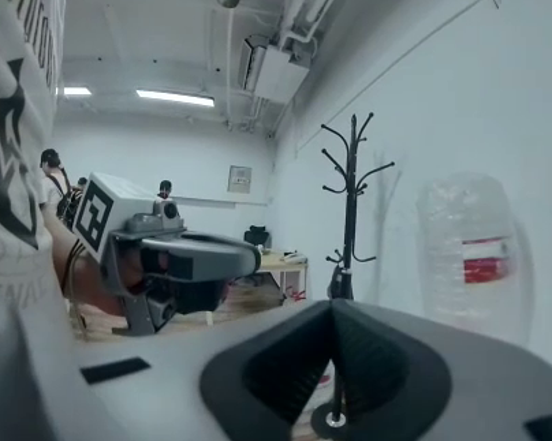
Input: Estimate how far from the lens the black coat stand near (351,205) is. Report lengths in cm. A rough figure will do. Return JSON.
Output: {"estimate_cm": 89}
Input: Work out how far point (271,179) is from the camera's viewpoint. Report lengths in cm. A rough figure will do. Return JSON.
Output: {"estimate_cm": 440}
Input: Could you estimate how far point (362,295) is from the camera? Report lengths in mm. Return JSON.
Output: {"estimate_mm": 1103}
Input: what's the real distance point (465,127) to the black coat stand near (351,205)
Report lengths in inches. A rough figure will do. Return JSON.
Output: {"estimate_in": 23}
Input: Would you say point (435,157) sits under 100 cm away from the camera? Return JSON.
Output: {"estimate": true}
